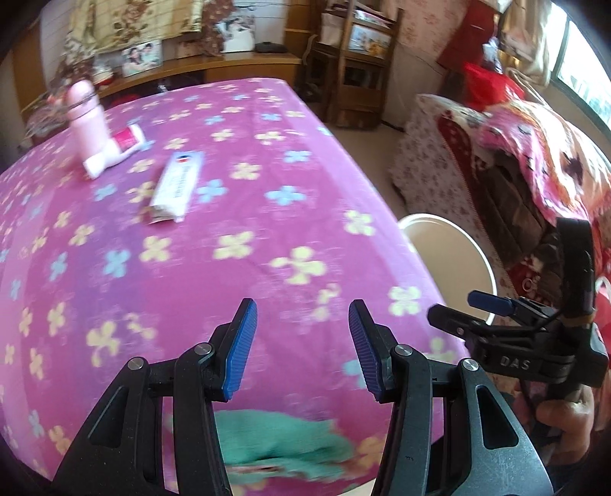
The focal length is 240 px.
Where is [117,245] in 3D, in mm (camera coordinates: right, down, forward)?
(-213, -4, 209)

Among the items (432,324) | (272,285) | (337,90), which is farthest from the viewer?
(337,90)

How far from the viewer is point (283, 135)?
1.211 ft

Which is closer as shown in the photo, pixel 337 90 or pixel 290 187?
pixel 290 187

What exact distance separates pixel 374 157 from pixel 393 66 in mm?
702

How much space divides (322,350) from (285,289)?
0.07 meters

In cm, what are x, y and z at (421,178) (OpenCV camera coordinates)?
(46.4, -27.8, 81.2)

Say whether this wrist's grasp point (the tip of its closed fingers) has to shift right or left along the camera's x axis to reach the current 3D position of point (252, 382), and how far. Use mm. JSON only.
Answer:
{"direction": "left", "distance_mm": 40}

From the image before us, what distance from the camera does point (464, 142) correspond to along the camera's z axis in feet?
1.80

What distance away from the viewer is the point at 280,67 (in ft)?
3.45

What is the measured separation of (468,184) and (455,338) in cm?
58.4

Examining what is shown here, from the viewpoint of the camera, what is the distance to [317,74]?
1.30 metres

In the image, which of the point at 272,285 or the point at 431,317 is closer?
the point at 431,317

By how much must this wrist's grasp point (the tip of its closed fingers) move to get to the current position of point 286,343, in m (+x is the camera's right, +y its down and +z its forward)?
(-0.013, 0.044, 0.055)

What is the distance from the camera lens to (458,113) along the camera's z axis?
1.786ft

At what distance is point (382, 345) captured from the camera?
3.20 inches

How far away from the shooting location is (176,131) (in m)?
0.35

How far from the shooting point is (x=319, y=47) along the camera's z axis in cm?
106.5

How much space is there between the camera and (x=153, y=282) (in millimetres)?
196

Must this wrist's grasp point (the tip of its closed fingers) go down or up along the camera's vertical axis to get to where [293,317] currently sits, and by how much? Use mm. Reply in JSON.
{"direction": "down", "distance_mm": 25}

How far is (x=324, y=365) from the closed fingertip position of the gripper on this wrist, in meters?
0.08

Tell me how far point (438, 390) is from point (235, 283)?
18.6 centimetres

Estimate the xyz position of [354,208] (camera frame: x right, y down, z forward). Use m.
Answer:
(0.064, -0.051, 0.287)

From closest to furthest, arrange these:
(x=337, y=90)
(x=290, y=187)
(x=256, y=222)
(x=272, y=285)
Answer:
(x=272, y=285), (x=256, y=222), (x=290, y=187), (x=337, y=90)

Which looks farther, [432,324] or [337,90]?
[337,90]

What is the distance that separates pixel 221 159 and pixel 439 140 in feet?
2.39

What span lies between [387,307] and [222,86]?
0.67m
